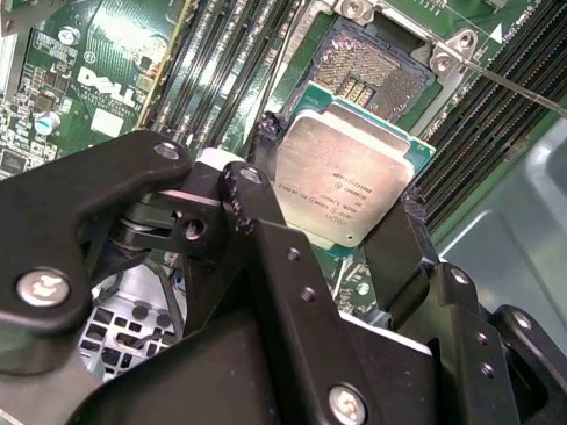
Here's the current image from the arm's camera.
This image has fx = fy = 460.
Looking through the camera, the spot at pixel <422, 85> is about 201 millimetres away.
The camera is separated from the cpu at <342, 178> by 143 millimetres.
Along the camera's viewing axis, the spot at pixel <234, 337> is 73 millimetres out.
The estimated depth of the spot at pixel <475, 150> from the camera is 218 millimetres.
